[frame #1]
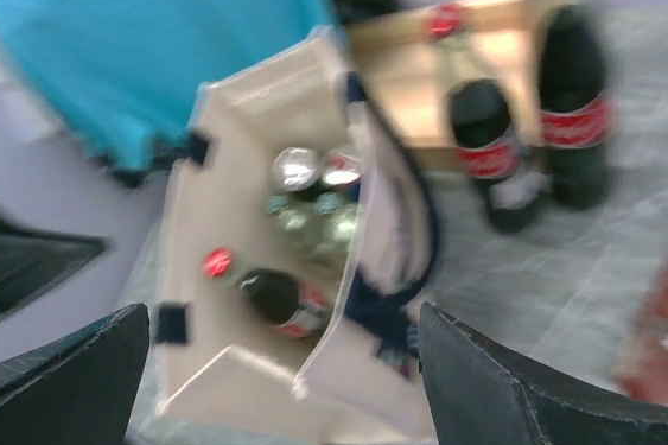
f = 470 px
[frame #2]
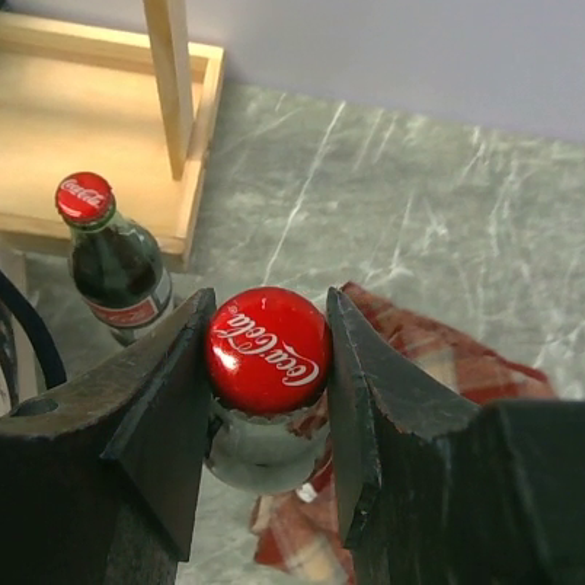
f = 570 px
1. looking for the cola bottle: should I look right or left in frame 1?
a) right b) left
a
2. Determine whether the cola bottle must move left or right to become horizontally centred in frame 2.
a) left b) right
b
